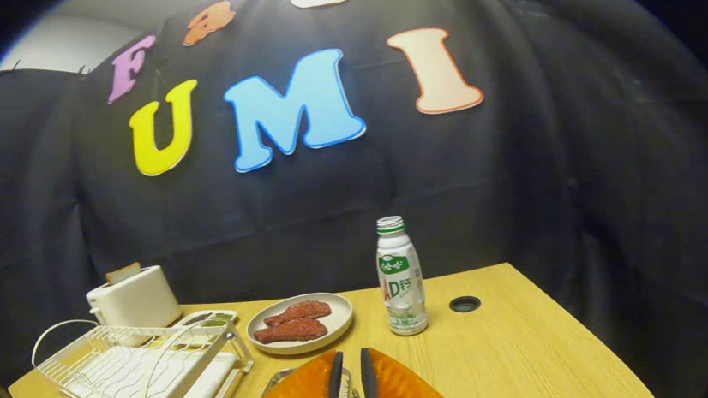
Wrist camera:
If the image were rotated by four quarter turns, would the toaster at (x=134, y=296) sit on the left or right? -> Left.
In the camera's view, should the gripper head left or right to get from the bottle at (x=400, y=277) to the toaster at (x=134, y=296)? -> Left.
